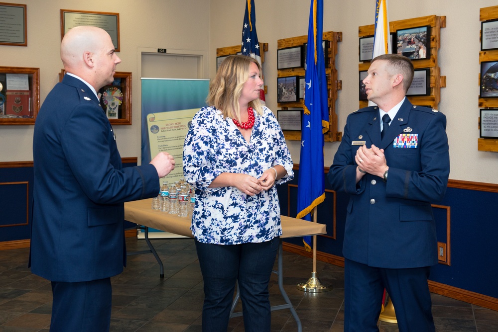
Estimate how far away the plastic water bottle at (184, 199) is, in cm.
388.5
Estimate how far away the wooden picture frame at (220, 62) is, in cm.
717.2
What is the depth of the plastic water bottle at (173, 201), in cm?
400.4
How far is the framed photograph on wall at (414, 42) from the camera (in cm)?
444.9
